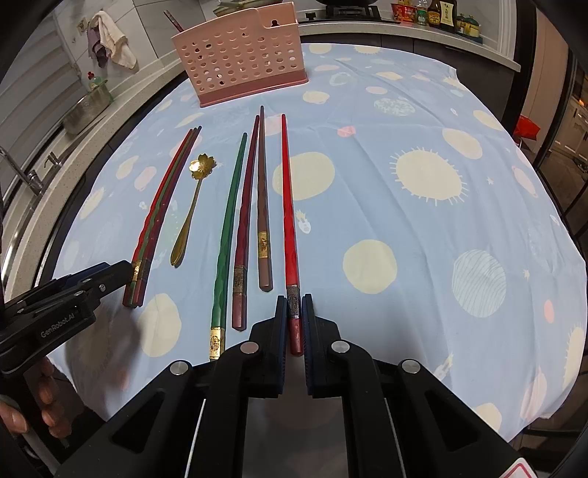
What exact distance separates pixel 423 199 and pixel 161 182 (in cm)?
25.6

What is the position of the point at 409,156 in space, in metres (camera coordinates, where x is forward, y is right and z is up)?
(0.171, 0.100, 0.079)

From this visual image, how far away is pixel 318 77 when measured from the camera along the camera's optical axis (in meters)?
0.288

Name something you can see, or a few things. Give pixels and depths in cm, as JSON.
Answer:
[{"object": "pink perforated utensil basket", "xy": [239, 55], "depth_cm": 23.5}, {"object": "maroon chopstick", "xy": [244, 221], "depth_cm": 16.2}, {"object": "brown chopstick", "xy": [262, 191], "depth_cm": 17.4}, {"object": "green chopstick", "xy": [228, 228], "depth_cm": 16.0}, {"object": "red chopstick", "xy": [289, 206], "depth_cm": 16.2}, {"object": "table", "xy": [423, 228], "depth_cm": 13.6}]

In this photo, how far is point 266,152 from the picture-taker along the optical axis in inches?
7.94

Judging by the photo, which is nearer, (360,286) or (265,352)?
(265,352)

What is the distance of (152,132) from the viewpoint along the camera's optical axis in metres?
0.305

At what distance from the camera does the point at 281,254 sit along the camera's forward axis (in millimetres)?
146

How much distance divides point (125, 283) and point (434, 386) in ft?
0.664

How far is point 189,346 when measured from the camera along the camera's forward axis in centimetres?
12.3

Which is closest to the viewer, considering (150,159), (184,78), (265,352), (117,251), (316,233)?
(265,352)

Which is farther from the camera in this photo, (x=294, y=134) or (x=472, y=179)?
(x=294, y=134)

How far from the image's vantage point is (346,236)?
144 millimetres

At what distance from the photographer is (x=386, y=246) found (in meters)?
0.135

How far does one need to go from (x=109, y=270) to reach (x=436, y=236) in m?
0.236

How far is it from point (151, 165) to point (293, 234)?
0.752 ft

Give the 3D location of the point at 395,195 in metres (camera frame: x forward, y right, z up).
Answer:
(0.153, 0.073, 0.038)

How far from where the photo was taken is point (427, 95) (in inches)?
9.07
